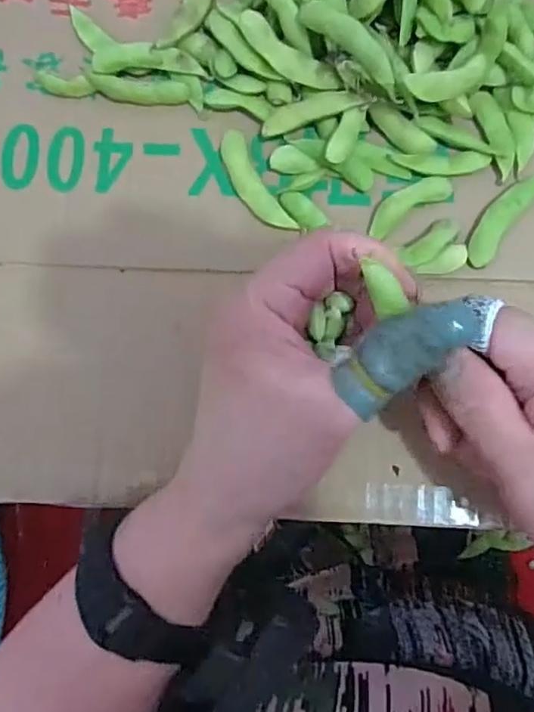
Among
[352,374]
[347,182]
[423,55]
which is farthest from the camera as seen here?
[347,182]

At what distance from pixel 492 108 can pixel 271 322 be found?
0.170m

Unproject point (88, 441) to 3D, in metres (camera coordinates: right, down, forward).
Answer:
(-0.086, 0.041, 0.290)

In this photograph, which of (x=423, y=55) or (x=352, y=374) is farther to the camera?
(x=423, y=55)

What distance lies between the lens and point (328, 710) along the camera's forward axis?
288 millimetres

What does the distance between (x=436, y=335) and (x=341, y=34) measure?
157mm

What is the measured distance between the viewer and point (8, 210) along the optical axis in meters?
0.300

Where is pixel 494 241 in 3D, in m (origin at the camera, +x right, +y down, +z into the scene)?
(0.109, -0.055, 0.277)

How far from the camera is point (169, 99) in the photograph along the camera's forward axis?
0.295 m

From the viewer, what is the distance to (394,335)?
19.5 centimetres

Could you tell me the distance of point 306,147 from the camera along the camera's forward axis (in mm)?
286

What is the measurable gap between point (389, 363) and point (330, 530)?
36.2 cm

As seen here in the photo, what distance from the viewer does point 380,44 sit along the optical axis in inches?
10.08

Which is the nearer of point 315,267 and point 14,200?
point 315,267

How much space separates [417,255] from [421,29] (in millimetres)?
99

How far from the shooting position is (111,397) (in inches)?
11.34

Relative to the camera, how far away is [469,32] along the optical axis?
0.872 ft

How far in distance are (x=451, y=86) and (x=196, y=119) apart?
0.415ft

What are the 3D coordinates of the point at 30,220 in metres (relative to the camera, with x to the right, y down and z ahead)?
(-0.120, -0.069, 0.300)

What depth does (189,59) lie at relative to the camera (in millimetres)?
293

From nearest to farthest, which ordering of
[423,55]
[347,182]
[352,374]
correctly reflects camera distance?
[352,374]
[423,55]
[347,182]

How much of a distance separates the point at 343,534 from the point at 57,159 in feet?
1.252
